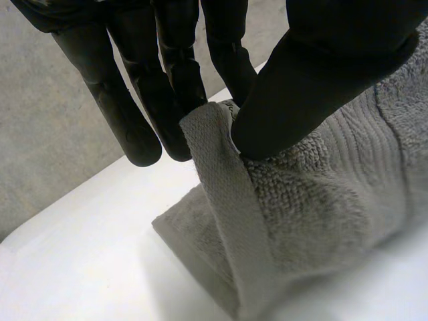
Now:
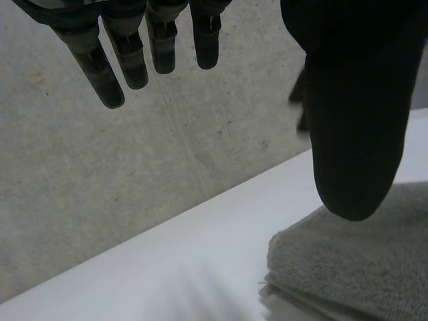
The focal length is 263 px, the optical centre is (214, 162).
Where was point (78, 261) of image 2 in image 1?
[86, 177]
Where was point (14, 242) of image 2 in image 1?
[22, 166]
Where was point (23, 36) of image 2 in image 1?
out of view
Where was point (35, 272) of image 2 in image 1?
[49, 190]
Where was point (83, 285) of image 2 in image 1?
[101, 189]
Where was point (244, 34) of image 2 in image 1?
out of view
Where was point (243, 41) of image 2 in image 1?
out of view
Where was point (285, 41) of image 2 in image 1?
out of view
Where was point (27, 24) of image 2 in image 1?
out of view
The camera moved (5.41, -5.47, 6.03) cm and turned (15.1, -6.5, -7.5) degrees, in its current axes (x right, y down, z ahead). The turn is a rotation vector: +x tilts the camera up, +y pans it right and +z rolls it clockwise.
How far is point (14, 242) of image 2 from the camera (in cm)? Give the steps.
In image 1: (22, 166)
Lens distortion: small
Corrected for the turn = (22, 166) rotated by (-15.1, 6.5, 7.5) degrees = (57, 212)
Parallax in x = 57 - 14 = 43 px
Pixels from centre = 57 - 214 = -157 px
Depth = (focal length * move right - pixels from centre * move ahead) / parallax = (263 * 5.41 - (-157) * 6.03) / 43 = (1422.83 - (-946.71)) / 43 = 2369.54 / 43 = 55.1 cm
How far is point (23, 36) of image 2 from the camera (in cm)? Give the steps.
In image 1: out of view, so can't triangulate
Depth ~ 54.7 cm
